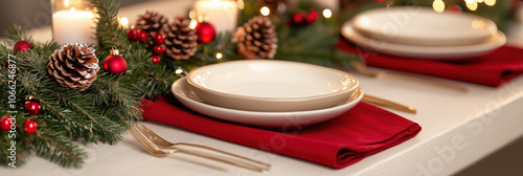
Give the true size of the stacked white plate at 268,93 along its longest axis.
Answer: 247 mm.
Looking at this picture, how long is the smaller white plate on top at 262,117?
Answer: 213 mm.
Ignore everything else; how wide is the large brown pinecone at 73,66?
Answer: 61 mm.
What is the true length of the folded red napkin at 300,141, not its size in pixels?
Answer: 326 mm.
